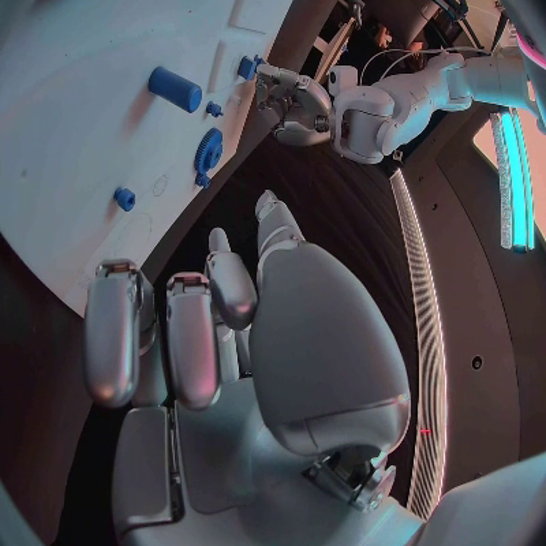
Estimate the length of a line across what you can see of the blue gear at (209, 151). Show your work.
True size: about 7.6 cm
Edges: (195, 183), (219, 130)
Size in the image = sqrt((219 - 195)^2 + (183 - 130)^2) = 58 px
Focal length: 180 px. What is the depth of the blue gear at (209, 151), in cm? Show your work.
Distance = focal length * true size / size in the image = 180 * 7.6 / 58 = 23.6 cm
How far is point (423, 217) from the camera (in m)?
1.727
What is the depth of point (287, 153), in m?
1.104
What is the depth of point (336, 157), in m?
1.560
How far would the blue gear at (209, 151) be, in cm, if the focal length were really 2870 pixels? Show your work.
Distance = focal length * true size / size in the image = 2870 * 7.6 / 58 = 376.1 cm
